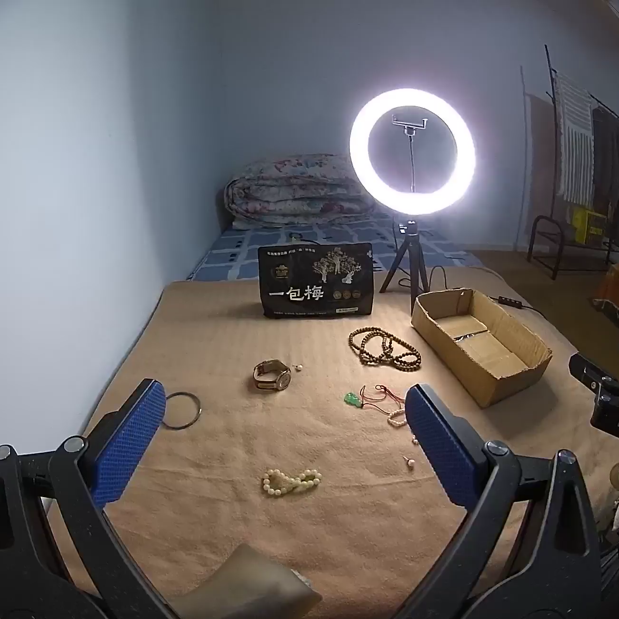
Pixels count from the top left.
estimated width of the black snack bag:
149mm
the tripod at (412, 245) distance to camera:
584mm
the wristwatch depth (from camera):
439mm
more distant of the black snack bag / the tan blanket at (370, 532):
The black snack bag
